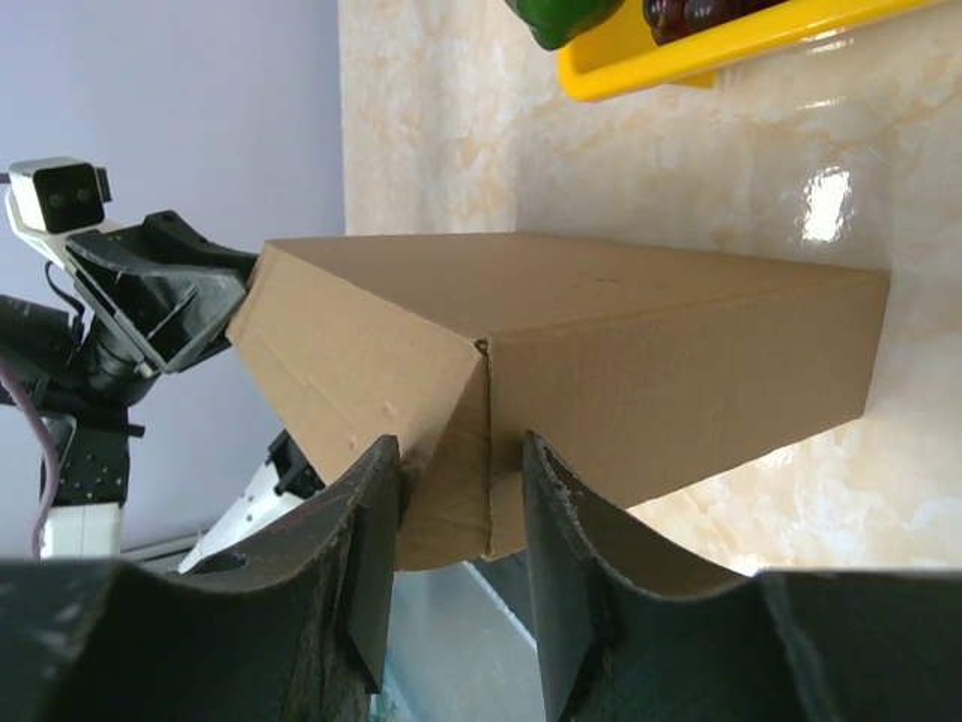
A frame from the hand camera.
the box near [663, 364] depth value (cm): 17.0
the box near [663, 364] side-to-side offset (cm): 5.7 right
